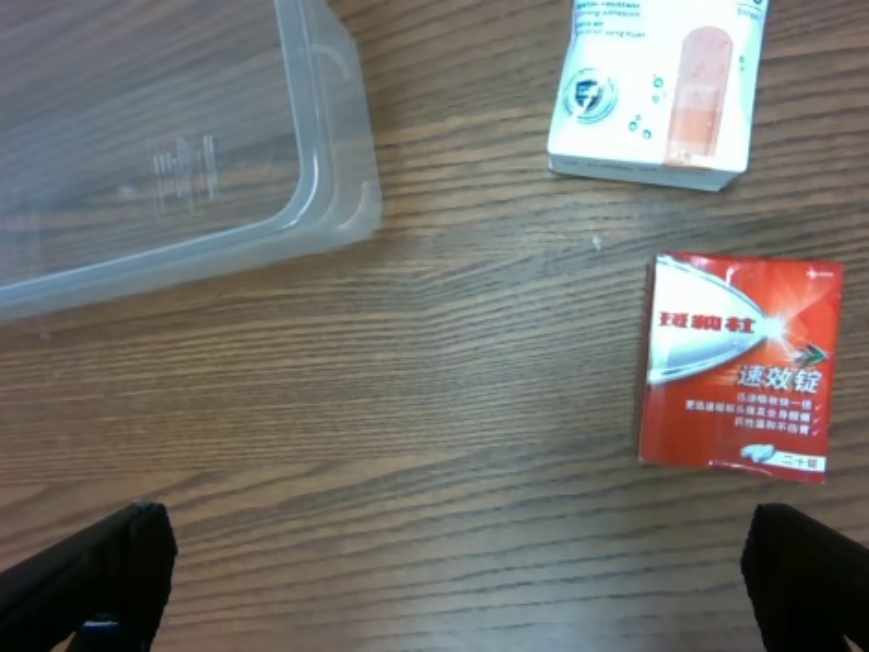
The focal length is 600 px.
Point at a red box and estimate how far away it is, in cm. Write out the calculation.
Pixel: (742, 326)
Endpoints: (730, 467), (748, 259)
Apparent size = √((748 − 730)² + (467 − 259)²) = 209 px
Real size ≈ 8.3 cm
Depth = focal length × real size ÷ apparent size = 600 × 8.3 ÷ 209 = 23.8 cm
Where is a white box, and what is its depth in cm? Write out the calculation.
Pixel: (651, 125)
Endpoints: (566, 66), (755, 91)
Apparent size = √((755 − 566)² + (91 − 66)²) = 191 px
Real size ≈ 7.3 cm
Depth = focal length × real size ÷ apparent size = 600 × 7.3 ÷ 191 = 22.9 cm
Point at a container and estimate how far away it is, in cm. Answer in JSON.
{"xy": [115, 126], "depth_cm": 34.2}
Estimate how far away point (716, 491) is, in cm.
26.7
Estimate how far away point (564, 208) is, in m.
0.283
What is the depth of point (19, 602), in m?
0.064
